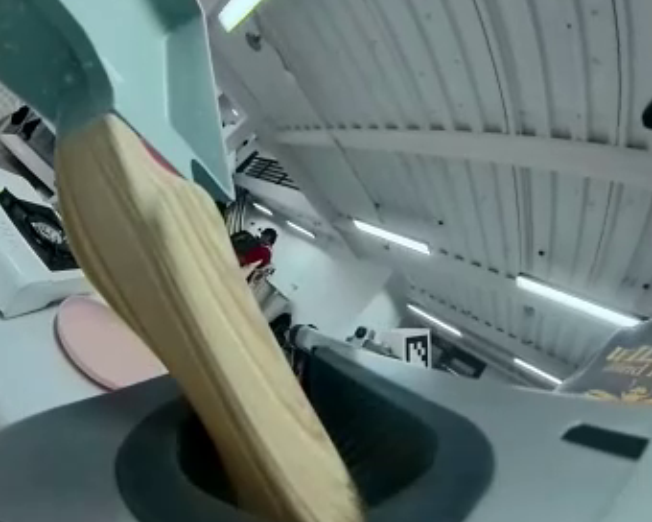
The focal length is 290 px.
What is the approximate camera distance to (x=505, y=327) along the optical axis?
4.882 m

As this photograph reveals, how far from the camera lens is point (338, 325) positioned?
583.8cm

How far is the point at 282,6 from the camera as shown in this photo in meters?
2.039

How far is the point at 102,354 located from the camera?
0.489 metres

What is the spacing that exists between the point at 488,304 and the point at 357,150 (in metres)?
3.333

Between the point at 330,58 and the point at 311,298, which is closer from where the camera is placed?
the point at 330,58

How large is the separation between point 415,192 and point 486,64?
195.0cm

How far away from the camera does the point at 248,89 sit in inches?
149.93

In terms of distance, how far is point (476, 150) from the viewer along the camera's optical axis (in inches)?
81.92

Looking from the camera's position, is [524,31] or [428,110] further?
[428,110]

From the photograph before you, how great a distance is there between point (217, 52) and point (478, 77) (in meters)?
3.589

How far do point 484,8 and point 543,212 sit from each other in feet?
5.893

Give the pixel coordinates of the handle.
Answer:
(194, 331)

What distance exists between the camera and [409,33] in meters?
1.669

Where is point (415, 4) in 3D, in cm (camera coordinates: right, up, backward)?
(64.0, 164.7, -143.9)

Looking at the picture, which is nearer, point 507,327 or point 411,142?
point 411,142

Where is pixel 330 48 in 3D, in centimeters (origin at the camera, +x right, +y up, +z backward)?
(8.5, 194.0, -224.0)

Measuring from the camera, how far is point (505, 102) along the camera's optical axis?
66.09 inches
